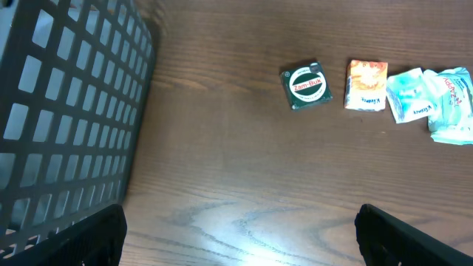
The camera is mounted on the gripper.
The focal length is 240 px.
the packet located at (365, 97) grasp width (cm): 5.6
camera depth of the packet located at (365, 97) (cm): 36.1
